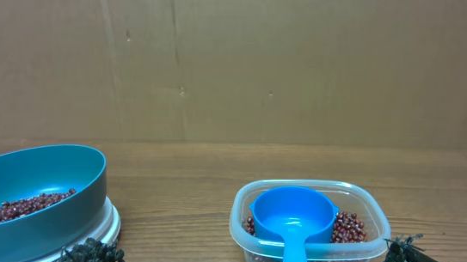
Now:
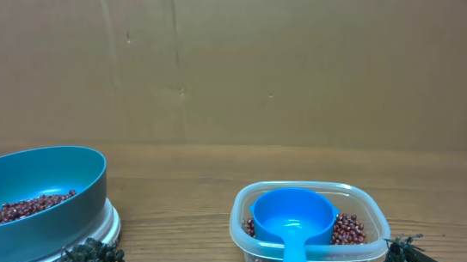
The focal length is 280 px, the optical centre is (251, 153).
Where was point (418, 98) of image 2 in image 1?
[418, 96]
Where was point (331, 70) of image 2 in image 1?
[331, 69]
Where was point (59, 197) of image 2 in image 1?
[59, 195]
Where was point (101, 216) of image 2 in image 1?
[100, 214]
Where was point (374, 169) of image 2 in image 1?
[374, 168]
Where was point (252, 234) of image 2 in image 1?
[252, 232]
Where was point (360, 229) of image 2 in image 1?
[360, 228]
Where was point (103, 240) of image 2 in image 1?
[103, 240]
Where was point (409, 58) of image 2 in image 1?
[409, 57]
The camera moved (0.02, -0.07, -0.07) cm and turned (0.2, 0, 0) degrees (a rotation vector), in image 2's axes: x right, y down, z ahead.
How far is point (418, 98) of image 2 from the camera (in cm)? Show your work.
In image 1: (418, 96)
Lens distortion: small
Corrected for the turn = (418, 96) rotated by (-0.2, 0, 0) degrees = (418, 97)
Parallax in y = 97 - 98 = -1 px, too small to triangulate
Depth ≈ 57.9 cm
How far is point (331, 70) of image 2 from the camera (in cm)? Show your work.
In image 1: (331, 69)
Lens distortion: small
Corrected for the turn = (331, 69) rotated by (-0.2, 0, 0) degrees = (331, 70)
Parallax in x = 331 - 331 = 0 px, too small to triangulate
Depth ≈ 56.8 cm
